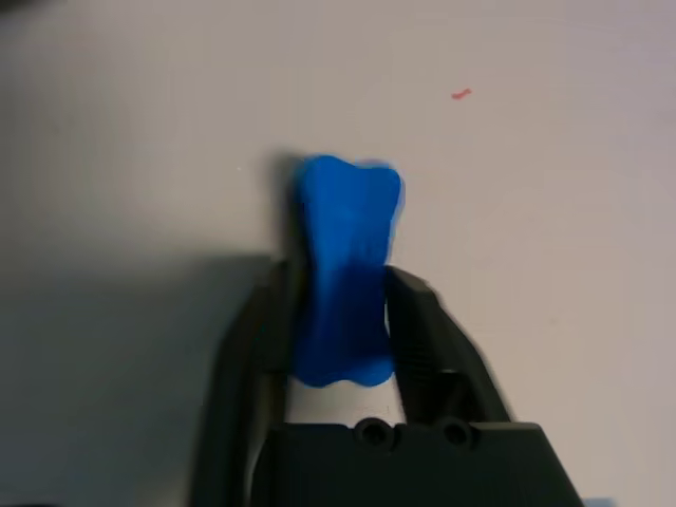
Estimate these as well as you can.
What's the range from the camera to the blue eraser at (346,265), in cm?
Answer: It's about 13.6 centimetres away.
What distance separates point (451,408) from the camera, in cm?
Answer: The depth is 8.7 centimetres.
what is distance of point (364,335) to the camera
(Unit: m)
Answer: That's 0.133 metres.
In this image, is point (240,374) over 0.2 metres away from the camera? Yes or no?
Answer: No.
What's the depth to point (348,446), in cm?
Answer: It's 6.3 centimetres away.
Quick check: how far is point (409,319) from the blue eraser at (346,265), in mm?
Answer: Roughly 34 millimetres.
